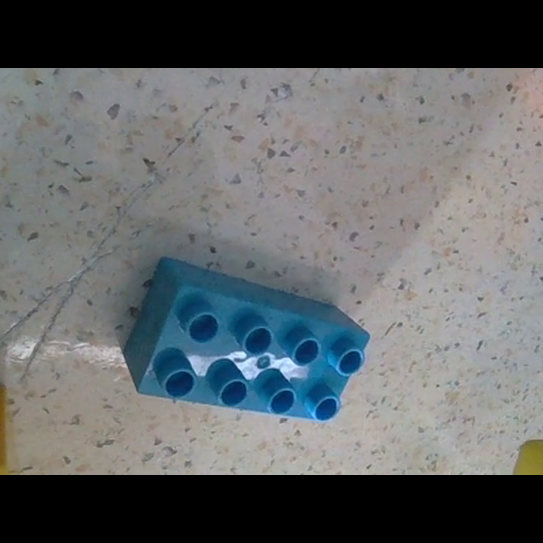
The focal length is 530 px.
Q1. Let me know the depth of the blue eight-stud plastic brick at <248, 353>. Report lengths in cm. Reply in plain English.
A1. Close to 13.7 cm.

